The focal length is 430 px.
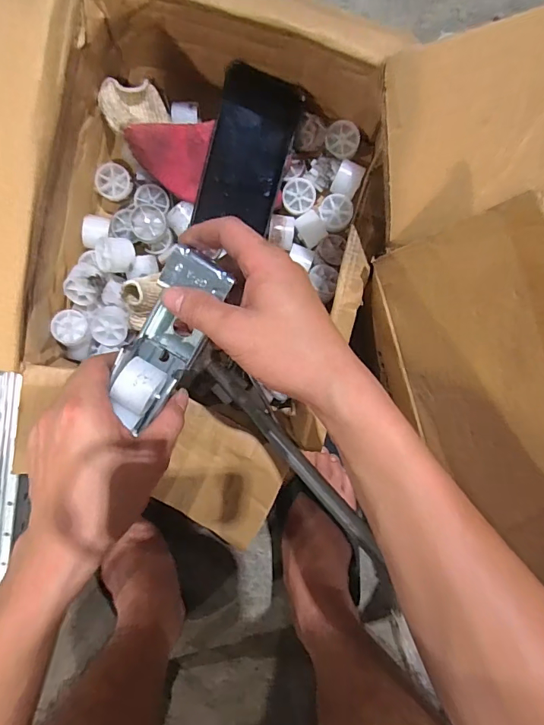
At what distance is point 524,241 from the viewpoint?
25.4 centimetres

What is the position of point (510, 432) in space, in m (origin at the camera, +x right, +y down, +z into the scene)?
(0.163, 0.047, 0.296)

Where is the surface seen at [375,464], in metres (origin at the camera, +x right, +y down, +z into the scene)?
(0.056, 0.055, 0.234)

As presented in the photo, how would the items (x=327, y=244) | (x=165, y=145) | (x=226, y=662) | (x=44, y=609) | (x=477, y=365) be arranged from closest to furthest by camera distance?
(x=44, y=609) < (x=477, y=365) < (x=165, y=145) < (x=327, y=244) < (x=226, y=662)

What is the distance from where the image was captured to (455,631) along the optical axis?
21.8 centimetres

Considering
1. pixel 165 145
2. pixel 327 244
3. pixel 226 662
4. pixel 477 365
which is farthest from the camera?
pixel 226 662

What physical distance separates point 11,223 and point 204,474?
276mm

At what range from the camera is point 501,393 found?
11.56 inches

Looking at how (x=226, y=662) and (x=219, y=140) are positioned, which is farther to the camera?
(x=226, y=662)

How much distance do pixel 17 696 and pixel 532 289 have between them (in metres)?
0.380

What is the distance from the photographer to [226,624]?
1.790 ft

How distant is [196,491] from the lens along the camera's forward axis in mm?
445

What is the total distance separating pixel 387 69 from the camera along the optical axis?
0.882 feet

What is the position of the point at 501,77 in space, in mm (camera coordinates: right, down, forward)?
(155, -194, 295)

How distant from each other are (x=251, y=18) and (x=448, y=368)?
31.0 centimetres

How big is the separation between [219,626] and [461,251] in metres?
0.518

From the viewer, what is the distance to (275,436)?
39.5cm

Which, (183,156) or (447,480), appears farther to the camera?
(183,156)

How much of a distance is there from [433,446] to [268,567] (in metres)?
0.297

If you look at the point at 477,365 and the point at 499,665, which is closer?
the point at 499,665

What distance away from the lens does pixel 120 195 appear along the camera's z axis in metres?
0.446

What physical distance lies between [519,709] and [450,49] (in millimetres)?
364

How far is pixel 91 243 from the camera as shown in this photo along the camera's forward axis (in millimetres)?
438
